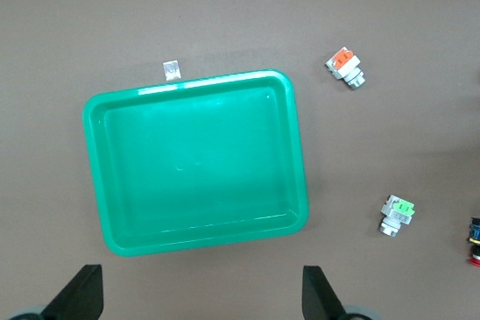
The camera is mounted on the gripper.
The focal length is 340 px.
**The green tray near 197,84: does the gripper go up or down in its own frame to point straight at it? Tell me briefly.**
Go up.

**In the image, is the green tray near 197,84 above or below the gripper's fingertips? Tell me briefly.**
The green tray near 197,84 appears above the gripper's fingertips in the image.

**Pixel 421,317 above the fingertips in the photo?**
No.

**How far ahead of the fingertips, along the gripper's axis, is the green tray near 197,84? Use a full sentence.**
Along the gripper's pointing direction, the green tray near 197,84 lies ahead of the fingertips by 37.3 cm.

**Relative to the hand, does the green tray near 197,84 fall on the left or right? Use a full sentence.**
From the hand's current position, the green tray near 197,84 is to the left.

